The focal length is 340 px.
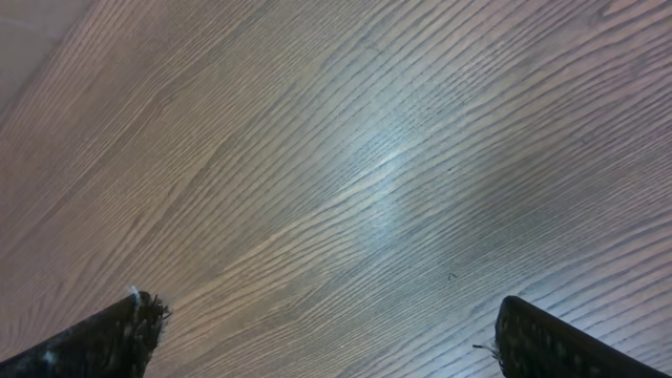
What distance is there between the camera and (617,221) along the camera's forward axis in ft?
0.921

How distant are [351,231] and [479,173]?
135mm

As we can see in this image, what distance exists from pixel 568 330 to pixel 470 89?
27.3 centimetres

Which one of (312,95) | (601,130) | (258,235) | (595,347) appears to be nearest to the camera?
(595,347)

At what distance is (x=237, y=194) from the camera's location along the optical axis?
1.272 feet

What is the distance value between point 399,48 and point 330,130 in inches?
4.01

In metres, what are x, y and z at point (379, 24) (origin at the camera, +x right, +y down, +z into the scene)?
(0.044, -0.155, 0.324)

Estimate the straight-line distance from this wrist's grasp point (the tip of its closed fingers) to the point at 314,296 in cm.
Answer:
28.9

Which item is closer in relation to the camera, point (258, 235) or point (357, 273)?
point (357, 273)

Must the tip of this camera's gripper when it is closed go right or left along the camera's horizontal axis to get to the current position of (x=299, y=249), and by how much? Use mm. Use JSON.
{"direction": "left", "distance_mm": 36}

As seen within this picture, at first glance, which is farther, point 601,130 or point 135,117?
point 135,117

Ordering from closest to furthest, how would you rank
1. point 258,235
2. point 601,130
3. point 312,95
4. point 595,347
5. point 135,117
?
point 595,347, point 601,130, point 312,95, point 258,235, point 135,117

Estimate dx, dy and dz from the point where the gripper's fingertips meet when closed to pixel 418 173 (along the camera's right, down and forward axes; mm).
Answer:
(82, -48, 231)

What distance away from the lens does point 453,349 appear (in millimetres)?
330

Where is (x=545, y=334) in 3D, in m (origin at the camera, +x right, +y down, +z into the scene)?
(0.047, 0.032, 0.074)

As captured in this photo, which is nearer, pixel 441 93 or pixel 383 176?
pixel 441 93

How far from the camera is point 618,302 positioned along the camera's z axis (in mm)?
286

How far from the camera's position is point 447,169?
0.317 meters

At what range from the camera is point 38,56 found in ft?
1.477

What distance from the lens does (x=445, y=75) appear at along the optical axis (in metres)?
0.311

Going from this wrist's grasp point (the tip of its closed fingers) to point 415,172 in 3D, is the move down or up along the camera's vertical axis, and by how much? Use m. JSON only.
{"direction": "up", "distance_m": 0.049}

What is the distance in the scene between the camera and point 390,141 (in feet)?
1.087

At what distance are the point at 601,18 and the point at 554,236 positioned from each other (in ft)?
0.598

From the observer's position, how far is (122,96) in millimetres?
425

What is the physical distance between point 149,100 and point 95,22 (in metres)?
0.129

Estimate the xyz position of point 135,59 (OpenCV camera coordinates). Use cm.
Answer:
(-24.1, -15.7, 41.3)

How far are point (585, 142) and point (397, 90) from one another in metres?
0.165
